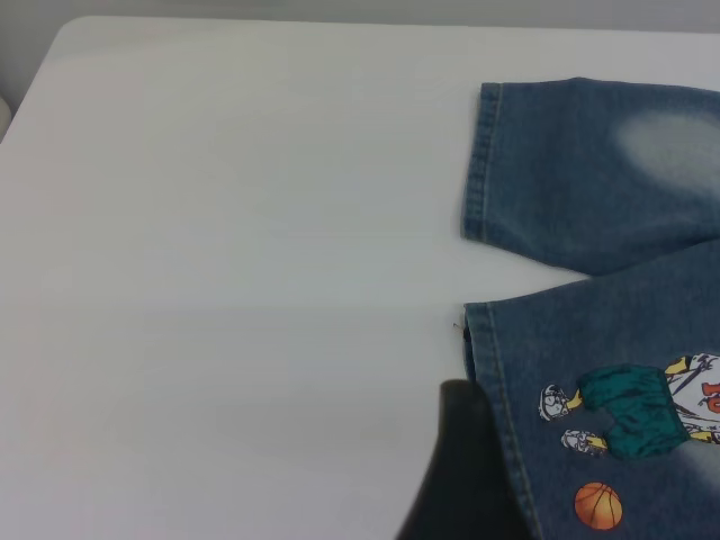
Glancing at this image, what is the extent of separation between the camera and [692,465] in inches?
17.20

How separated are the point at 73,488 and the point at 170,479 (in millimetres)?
59

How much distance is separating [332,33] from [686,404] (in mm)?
486

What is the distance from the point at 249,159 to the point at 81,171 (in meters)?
0.141

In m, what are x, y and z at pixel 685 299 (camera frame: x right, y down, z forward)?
(0.225, 0.015, 0.493)

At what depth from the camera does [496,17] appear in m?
0.747

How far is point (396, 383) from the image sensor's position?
47.5 cm

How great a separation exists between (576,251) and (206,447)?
0.308 meters

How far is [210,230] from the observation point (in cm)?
55.4

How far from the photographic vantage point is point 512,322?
50.0cm

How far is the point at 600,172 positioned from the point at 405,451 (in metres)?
0.297

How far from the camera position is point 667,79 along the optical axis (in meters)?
0.669

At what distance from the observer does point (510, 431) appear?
452mm

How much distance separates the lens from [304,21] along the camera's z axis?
0.751 metres

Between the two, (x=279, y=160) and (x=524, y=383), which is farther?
(x=279, y=160)

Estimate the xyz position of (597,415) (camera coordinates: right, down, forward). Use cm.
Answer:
(15.1, 9.0, 45.6)

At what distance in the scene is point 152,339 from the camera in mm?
494

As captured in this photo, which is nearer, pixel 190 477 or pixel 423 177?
pixel 190 477

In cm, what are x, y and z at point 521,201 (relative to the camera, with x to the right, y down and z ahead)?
(12.7, -6.3, 56.9)

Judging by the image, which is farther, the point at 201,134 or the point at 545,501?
the point at 201,134

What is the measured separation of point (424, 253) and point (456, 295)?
0.045 metres
